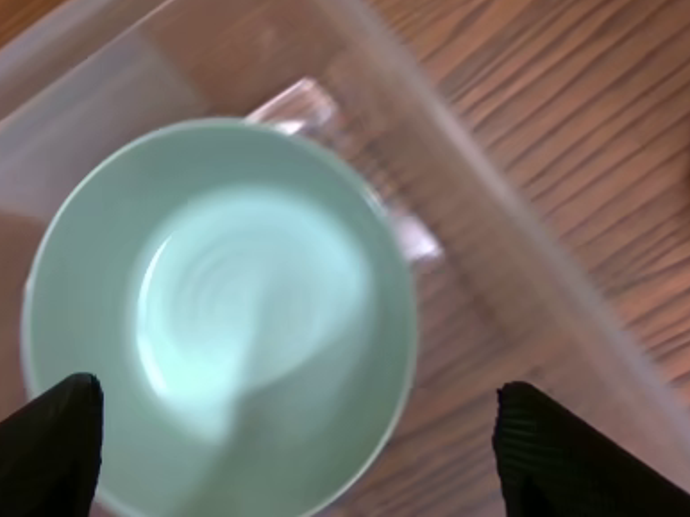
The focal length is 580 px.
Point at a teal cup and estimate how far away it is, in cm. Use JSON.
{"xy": [220, 292], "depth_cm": 21.7}
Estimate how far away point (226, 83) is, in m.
0.25
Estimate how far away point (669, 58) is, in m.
0.22
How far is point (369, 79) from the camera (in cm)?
24.1
